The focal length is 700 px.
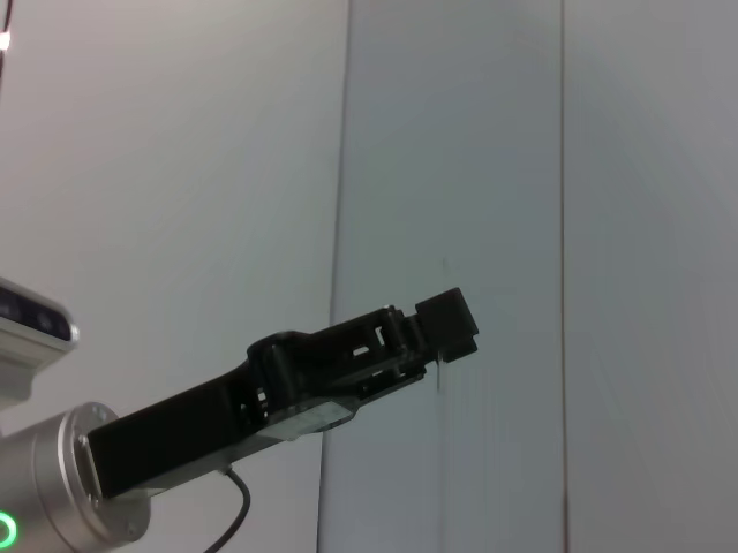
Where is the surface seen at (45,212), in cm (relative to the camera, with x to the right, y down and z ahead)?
(-33.1, -6.6, 70.4)

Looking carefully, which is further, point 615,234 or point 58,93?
point 58,93

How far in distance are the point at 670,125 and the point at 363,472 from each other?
485 millimetres

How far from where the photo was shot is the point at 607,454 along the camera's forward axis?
1.716 ft

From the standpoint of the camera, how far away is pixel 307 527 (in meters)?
0.828

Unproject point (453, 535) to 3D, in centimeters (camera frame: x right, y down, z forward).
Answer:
(7.1, 23.7, 64.9)

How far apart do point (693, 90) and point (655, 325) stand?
17.1 cm

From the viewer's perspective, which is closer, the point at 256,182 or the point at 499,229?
the point at 499,229

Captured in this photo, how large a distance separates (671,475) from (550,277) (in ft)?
0.602

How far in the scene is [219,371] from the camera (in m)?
0.788

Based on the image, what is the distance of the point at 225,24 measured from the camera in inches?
32.74

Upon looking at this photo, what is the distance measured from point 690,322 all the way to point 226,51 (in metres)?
0.601

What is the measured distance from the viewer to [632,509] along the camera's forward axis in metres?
0.499

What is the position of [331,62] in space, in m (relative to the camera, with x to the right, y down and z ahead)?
(-0.059, -0.281, 0.912)

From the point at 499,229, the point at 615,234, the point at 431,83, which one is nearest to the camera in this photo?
the point at 615,234

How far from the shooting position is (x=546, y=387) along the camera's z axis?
0.580 metres

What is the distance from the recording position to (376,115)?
0.853 m

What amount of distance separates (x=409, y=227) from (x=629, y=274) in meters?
0.289

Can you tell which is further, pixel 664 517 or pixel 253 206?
pixel 253 206

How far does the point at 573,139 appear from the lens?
0.591 metres

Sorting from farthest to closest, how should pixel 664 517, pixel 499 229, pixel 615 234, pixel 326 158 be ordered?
1. pixel 326 158
2. pixel 499 229
3. pixel 615 234
4. pixel 664 517

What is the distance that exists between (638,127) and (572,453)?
0.846ft

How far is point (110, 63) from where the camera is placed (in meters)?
0.751
